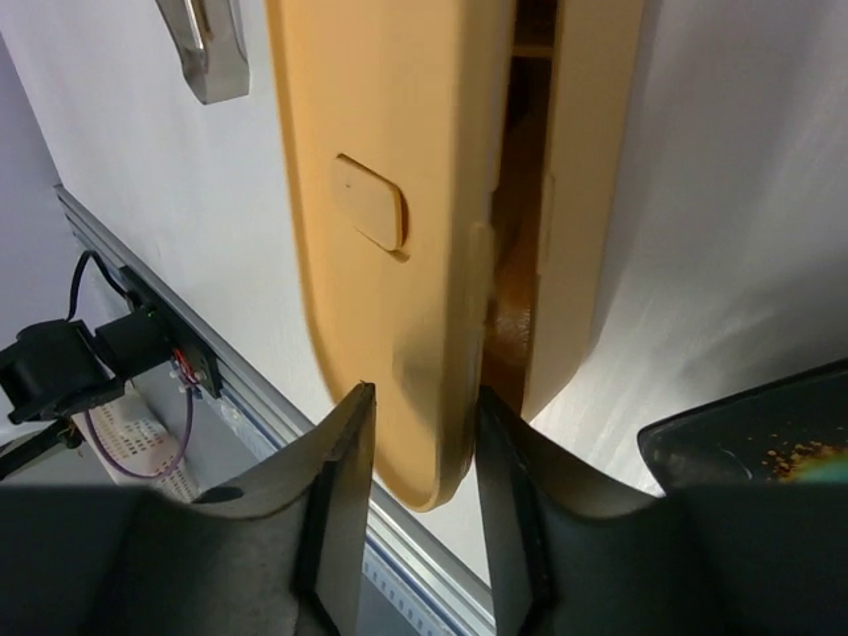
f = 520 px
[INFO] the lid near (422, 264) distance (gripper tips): 4.8 cm.
